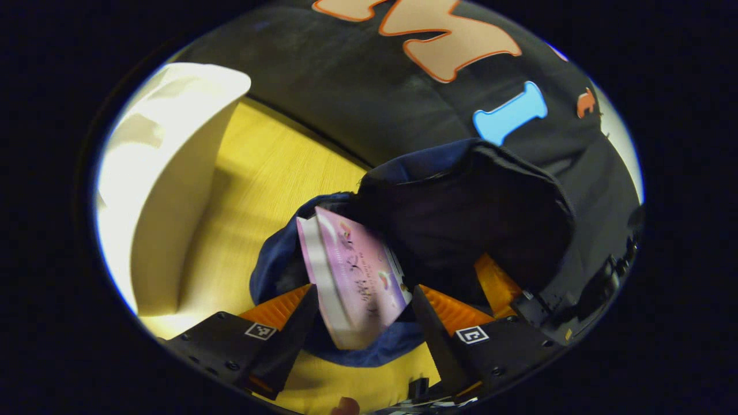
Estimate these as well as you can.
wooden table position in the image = column 271, row 184
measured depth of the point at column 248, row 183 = 26.6 cm
